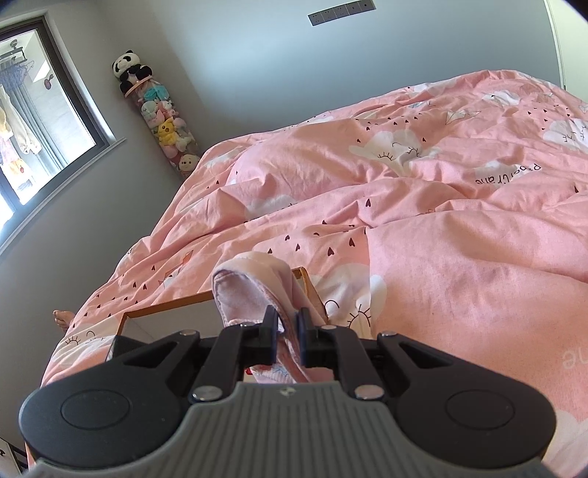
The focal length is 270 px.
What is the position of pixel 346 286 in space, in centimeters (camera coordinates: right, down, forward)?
(8.1, 5.4, 37.9)

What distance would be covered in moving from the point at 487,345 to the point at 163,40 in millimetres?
2377

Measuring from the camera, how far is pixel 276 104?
5.784 ft

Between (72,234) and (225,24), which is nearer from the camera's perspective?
(72,234)

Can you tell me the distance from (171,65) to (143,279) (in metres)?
1.85

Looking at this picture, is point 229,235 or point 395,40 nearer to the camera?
point 229,235

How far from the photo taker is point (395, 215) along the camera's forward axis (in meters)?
0.41

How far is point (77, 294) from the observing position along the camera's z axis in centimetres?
116.5

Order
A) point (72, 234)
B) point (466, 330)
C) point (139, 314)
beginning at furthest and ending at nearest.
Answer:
point (72, 234) > point (139, 314) > point (466, 330)

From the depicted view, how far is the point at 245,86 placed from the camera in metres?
1.70

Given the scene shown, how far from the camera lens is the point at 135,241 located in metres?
1.62

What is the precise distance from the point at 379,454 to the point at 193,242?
26.59 inches

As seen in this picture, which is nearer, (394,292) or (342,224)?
(394,292)

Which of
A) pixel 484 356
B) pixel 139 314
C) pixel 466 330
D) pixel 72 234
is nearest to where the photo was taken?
pixel 484 356

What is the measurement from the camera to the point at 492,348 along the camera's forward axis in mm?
177

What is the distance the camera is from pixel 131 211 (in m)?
1.62

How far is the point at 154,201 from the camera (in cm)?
182.7

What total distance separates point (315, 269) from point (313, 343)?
1.002 ft

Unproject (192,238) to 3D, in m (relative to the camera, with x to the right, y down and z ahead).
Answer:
(-0.244, -0.024, 0.666)

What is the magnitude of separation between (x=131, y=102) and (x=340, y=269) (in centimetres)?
216.3

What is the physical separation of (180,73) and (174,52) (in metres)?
0.19

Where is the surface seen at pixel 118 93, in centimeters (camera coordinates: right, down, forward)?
(-129.5, -117.6, 155.6)

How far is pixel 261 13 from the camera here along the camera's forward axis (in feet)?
4.33
